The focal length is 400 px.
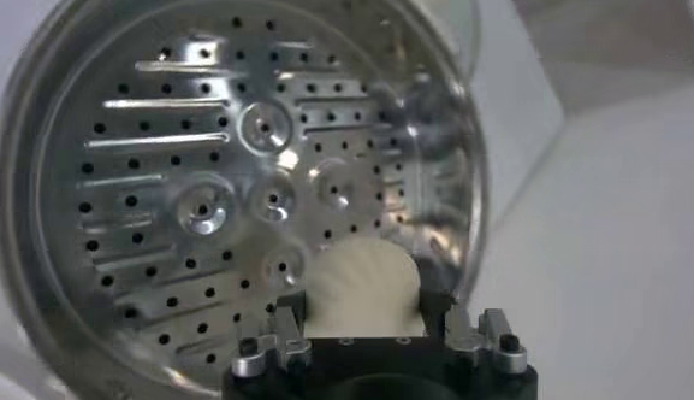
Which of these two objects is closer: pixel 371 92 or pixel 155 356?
pixel 155 356

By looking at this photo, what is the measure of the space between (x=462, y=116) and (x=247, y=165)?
16.3 cm

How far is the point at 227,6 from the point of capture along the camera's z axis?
0.270 meters

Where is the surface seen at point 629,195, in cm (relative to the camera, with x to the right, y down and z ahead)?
(38.5, -0.6, 53.5)

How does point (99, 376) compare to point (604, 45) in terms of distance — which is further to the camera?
point (604, 45)

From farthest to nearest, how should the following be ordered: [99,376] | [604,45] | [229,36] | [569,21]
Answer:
[569,21], [604,45], [229,36], [99,376]

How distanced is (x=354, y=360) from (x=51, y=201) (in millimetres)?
191

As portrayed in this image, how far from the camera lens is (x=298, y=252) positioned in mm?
303

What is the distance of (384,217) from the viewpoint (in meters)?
0.338

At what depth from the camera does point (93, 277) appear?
0.232m

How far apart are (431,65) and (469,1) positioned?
39.0cm

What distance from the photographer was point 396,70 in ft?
1.061

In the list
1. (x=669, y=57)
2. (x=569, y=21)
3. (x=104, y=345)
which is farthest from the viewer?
(x=569, y=21)

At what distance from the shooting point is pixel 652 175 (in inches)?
21.06

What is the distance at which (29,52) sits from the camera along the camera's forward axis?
167mm

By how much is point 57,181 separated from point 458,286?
0.268 meters

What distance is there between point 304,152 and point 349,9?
10.7cm

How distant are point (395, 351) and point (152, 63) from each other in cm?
22.4

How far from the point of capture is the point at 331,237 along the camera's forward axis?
31.8 cm

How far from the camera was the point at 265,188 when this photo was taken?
11.41 inches

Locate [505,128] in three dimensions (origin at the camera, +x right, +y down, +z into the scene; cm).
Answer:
(25.7, -11.5, 64.1)

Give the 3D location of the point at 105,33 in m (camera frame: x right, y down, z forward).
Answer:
(-0.131, -0.090, 0.216)

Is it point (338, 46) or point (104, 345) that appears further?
point (338, 46)
